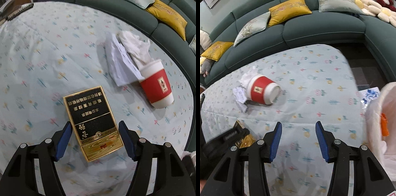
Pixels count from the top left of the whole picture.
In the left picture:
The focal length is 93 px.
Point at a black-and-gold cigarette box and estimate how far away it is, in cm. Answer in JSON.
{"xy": [90, 120], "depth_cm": 11.4}
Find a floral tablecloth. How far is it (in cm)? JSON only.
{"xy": [34, 68], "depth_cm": 14.8}
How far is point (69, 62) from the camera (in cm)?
16.1
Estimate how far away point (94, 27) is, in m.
0.197
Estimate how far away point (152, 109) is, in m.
0.162
